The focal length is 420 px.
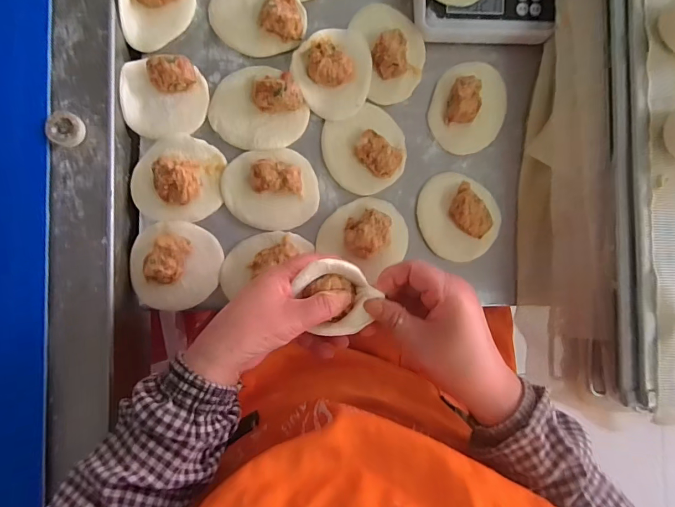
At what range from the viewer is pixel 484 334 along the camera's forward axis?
323 millimetres

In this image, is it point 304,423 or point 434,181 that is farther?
point 434,181

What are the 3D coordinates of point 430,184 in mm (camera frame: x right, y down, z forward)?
(101, -75, 458)

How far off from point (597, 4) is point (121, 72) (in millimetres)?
468

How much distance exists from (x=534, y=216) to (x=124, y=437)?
0.429m

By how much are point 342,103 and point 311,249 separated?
0.157m

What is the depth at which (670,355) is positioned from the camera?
35.8 centimetres

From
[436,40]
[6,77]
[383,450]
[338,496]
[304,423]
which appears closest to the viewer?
[338,496]

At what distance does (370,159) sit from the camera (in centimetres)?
43.3

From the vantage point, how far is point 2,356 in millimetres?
372

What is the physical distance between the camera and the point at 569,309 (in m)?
0.427

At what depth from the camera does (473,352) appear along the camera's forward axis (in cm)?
31.1

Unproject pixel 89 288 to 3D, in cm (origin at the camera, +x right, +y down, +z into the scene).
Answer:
(-22.8, 3.2, 38.9)

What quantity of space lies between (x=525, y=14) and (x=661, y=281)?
305mm

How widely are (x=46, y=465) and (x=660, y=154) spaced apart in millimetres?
598

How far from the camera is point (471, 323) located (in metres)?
0.312

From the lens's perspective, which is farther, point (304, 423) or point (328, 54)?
point (328, 54)

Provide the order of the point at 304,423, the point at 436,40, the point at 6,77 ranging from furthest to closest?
1. the point at 436,40
2. the point at 6,77
3. the point at 304,423

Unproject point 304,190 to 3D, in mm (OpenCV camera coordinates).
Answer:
(-35, -66, 438)

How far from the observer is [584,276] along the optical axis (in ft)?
1.361

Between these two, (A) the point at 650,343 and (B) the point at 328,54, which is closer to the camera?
(A) the point at 650,343

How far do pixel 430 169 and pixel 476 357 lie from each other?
0.226 m

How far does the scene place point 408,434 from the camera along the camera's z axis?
0.963 feet
